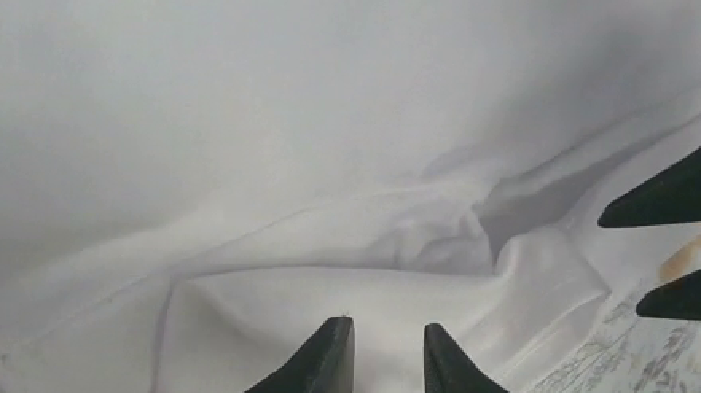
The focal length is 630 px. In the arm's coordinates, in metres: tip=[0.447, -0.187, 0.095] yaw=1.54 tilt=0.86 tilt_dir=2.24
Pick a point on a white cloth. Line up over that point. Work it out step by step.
White cloth: at (172, 156)
Where the gripper would land: (231, 249)
Gap right in the picture ≈ -0.016 m
Gap up in the picture ≈ 0.033 m
Picture right, in the arm's axes = (cos(yaw), sin(yaw)) = (cos(1.54), sin(1.54)) = (0.031, 1.000)
Picture up, in the arm's axes = (-sin(yaw), cos(yaw)) = (-1.000, 0.031)
Move = gap right · picture right + gap up · picture up = -0.016 · (0.031, 1.000) + 0.033 · (-1.000, 0.031) = (-0.033, -0.015) m
Target = tip + move = (0.447, -0.187) + (-0.033, -0.015) = (0.414, -0.202) m
Length of the move = √((-0.033)² + (-0.015)²) = 0.036 m
Already lined up (within 0.02 m)? 0.036 ≥ 0.02, so no
